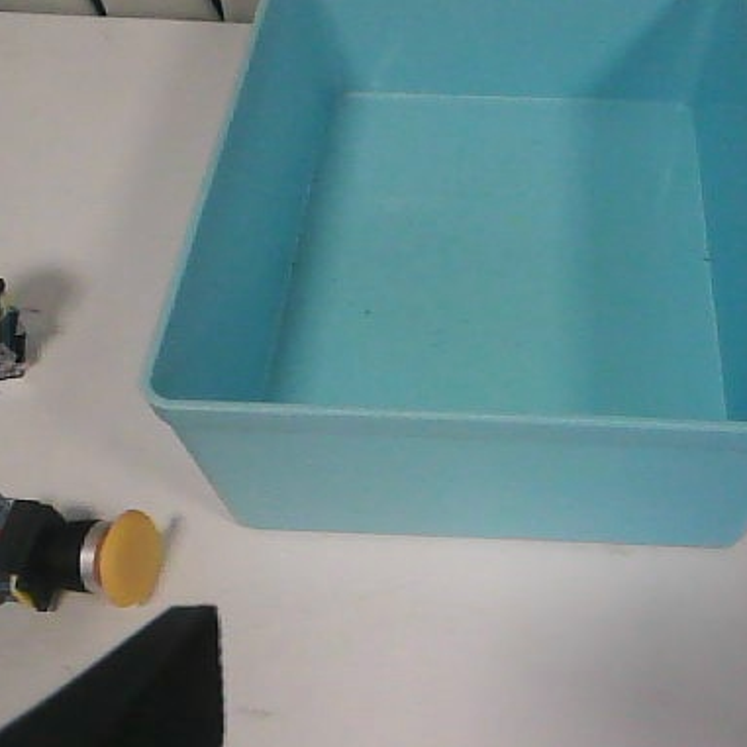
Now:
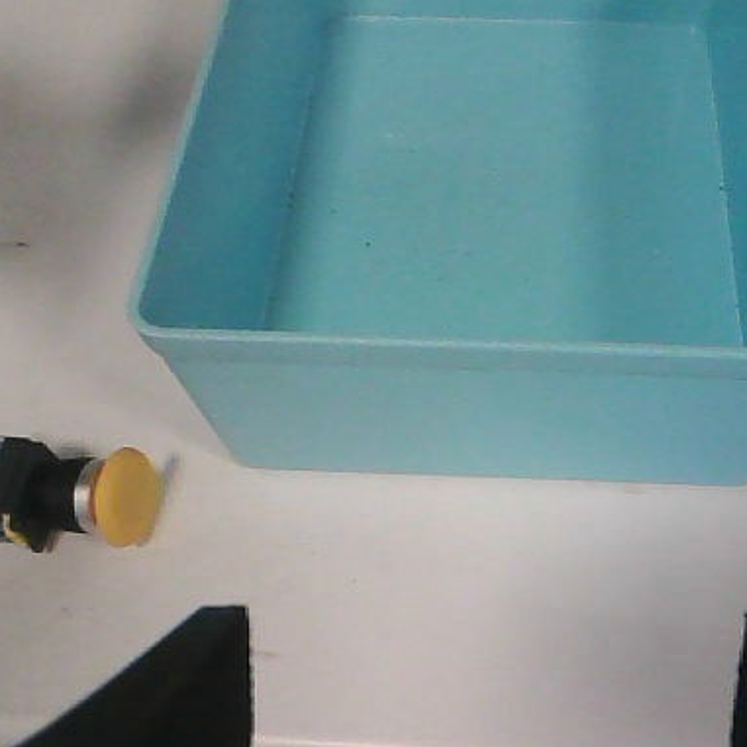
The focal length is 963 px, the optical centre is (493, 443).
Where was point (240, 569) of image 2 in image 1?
[238, 628]
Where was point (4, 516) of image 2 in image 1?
[12, 576]
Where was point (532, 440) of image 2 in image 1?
[523, 505]
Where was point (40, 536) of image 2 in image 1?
[45, 595]
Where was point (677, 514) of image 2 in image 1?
[663, 576]
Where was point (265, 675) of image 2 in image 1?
[263, 733]
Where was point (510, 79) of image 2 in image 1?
[504, 155]
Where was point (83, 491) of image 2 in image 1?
[89, 552]
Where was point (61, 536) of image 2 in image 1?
[65, 595]
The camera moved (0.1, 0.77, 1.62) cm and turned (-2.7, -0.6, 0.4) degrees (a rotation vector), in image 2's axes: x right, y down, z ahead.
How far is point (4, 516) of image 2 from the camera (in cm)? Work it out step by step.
Match in image 1: (12, 576)
Lens distortion: small
With the camera's turn undone = (12, 576) rotated by (2.7, 0.6, -0.4) degrees = (28, 533)
Shift in x = 28 - 4 = 24 px
Pixels from centre = 28 - 493 = -465 px
Depth = (focal length * move right - pixels from centre * move ahead) / shift = (963 * 0.1 - (-465) * 1.62) / 24 = (96.3 - (-753.3)) / 24 = 849.6 / 24 = 35.4 cm
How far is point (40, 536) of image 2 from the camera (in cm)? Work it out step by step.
Match in image 1: (45, 595)
Lens distortion: small
With the camera's turn undone = (45, 595) rotated by (2.7, 0.6, -0.4) degrees = (61, 551)
Shift in x = 61 - 40 = 21 px
Pixels from centre = 61 - 493 = -432 px
Depth = (focal length * move right - pixels from centre * move ahead) / shift = (963 * 0.1 - (-432) * 1.62) / 21 = (96.3 - (-699.84)) / 21 = 796.14 / 21 = 37.9 cm
